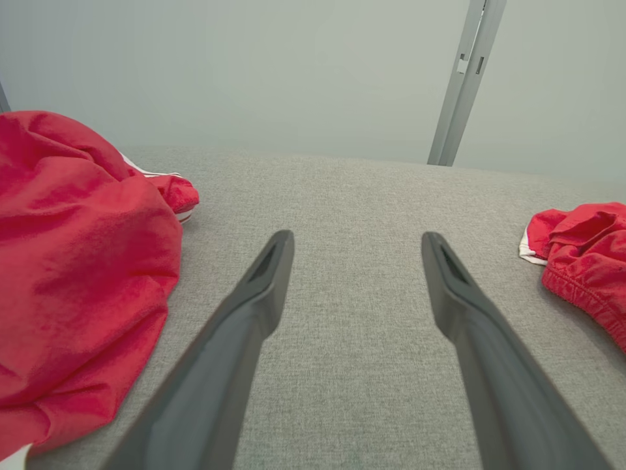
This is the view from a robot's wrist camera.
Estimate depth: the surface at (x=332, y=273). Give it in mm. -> 255
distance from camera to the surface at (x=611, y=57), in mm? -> 619
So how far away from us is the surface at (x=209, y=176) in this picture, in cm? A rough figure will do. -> 38
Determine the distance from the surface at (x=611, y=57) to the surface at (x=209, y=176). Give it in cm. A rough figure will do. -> 89
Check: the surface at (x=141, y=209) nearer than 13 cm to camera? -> No
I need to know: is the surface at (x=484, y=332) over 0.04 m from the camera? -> Yes
